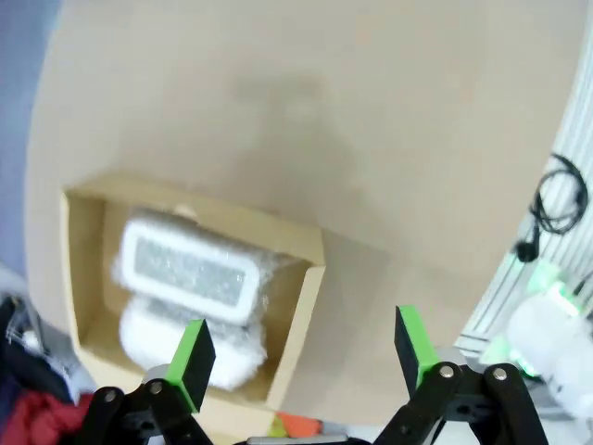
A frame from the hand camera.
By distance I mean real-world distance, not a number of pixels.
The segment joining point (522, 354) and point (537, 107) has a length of 17.7 inches.
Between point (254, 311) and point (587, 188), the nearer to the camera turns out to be point (254, 311).
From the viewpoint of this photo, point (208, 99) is 11.9 inches away.
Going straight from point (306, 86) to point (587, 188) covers 21.5 inches.
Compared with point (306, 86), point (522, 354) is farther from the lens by 8.0 inches.
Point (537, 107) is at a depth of 11.5 inches.
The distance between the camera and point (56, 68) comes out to 11.2 inches.
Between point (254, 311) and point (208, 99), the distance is 8.3 inches.
